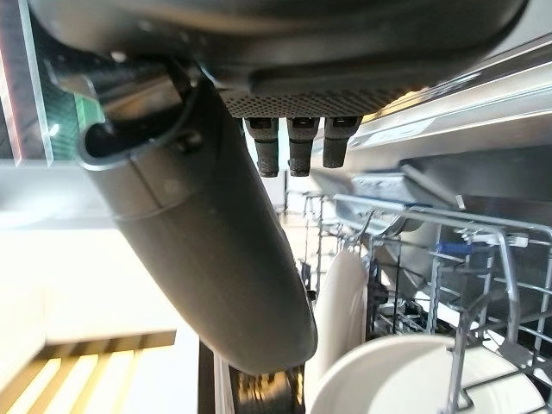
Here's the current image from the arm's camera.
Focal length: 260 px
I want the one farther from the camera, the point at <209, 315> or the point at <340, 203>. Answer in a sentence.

Between the point at <209, 315> and the point at <340, 203>, the object deeper in the scene is the point at <340, 203>.

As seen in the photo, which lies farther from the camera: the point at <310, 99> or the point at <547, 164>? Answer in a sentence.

Between the point at <310, 99> and the point at <547, 164>, the object deeper in the scene is the point at <547, 164>.

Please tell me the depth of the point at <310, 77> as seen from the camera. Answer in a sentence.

In this image, the depth of the point at <310, 77> is roughly 5.5 cm.

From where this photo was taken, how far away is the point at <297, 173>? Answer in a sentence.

The distance from the camera to the point at <297, 173> is 17.1 cm.

